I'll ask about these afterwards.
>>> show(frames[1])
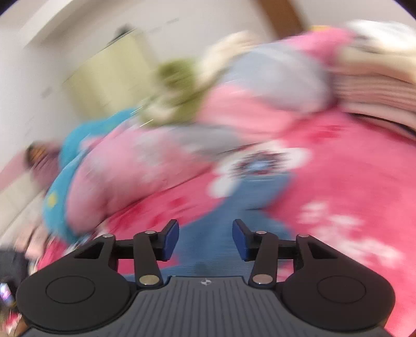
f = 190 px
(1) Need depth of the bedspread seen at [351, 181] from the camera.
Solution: The bedspread seen at [351, 181] sits about 27.4 centimeters away.
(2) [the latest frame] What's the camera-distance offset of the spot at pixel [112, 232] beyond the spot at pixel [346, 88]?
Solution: Roughly 17.3 centimeters farther from the camera.
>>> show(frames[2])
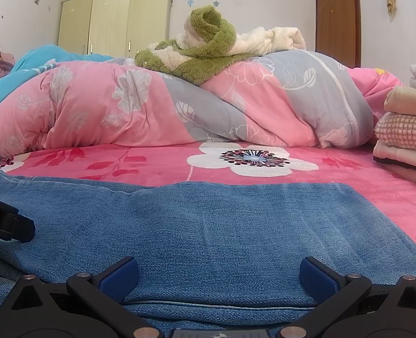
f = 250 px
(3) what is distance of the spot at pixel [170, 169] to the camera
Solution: It's roughly 41.1 centimeters from the lens.
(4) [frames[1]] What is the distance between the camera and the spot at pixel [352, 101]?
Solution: 37.2 centimeters, roughly.
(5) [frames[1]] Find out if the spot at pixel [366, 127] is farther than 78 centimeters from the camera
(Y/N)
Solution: N.
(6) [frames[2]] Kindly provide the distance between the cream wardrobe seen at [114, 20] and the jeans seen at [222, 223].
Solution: Roughly 234.6 centimeters.
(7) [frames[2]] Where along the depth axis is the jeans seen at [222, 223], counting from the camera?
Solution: Somewhere near 18.7 centimeters.
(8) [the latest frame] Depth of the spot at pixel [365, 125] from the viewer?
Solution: It's roughly 59.6 centimeters from the lens.
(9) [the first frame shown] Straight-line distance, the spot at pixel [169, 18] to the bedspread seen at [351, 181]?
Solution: Looks like 273.1 centimeters.
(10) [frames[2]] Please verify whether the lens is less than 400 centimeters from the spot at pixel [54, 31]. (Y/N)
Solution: Y.
